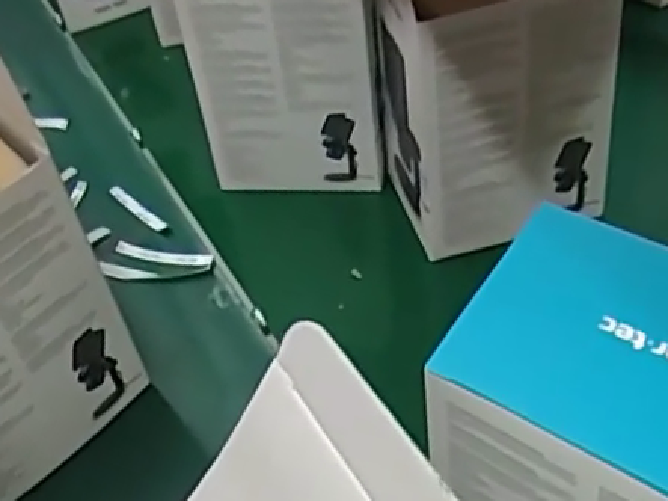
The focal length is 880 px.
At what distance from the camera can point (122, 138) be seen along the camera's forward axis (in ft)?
2.867

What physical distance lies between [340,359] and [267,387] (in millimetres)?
39

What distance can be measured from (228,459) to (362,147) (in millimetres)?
489

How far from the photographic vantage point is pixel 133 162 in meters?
0.848

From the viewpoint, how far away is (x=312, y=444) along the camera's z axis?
0.881 ft

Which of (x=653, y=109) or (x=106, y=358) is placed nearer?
(x=106, y=358)

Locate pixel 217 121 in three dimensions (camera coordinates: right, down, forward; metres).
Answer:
(-0.102, -0.114, 0.758)

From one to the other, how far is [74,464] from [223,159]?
0.954 ft

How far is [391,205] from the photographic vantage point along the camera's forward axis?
0.824 m

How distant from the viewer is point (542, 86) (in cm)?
63.2

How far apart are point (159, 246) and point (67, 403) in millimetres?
193

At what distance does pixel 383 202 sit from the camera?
2.716ft

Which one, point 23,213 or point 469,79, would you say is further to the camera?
point 469,79

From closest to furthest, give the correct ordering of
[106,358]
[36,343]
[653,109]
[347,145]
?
[36,343], [106,358], [347,145], [653,109]

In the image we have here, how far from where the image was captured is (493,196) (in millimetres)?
693

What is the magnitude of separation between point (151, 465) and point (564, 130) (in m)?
0.385

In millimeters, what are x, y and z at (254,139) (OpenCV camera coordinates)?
(-70, -98, 759)

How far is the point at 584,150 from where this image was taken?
68.5 cm

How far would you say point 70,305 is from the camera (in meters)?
0.559

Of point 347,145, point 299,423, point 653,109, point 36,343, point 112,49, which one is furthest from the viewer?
point 112,49

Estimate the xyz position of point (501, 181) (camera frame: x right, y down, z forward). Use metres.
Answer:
(0.128, -0.054, 0.684)

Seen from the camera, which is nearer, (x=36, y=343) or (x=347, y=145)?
(x=36, y=343)

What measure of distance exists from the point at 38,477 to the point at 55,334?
118 mm
